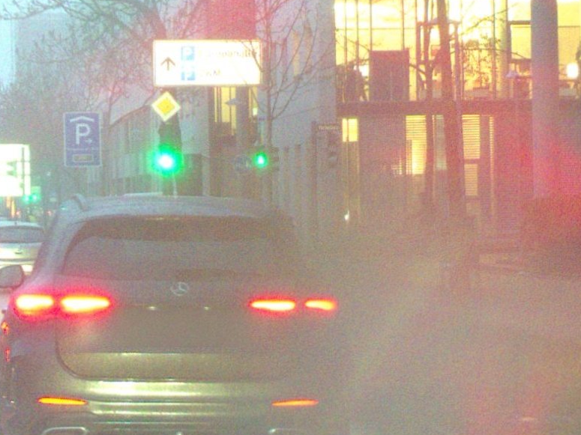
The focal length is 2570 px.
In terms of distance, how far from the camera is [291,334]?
1256 cm

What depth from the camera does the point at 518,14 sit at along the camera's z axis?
4635cm

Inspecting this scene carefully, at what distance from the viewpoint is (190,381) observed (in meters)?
12.5

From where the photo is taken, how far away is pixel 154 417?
1245cm

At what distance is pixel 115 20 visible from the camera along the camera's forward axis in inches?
1829
